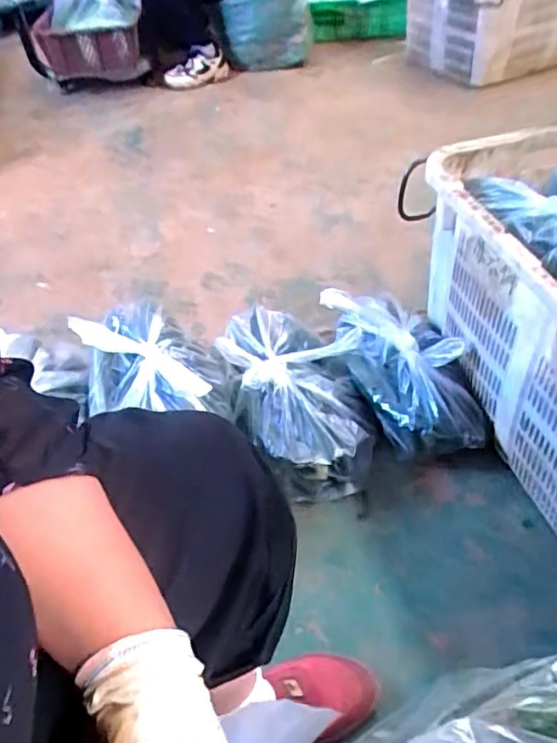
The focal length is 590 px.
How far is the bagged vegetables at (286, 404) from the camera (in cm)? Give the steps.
Edge pixels: (236, 315), (359, 493)
True span ≈ 35.1 cm
Span in pixels = sqrt((359 - 236)^2 + (493 - 315)^2) = 216 px
Depth = focal length * true span / span in pixels = 590 * 35.1 / 216 = 95.9 cm
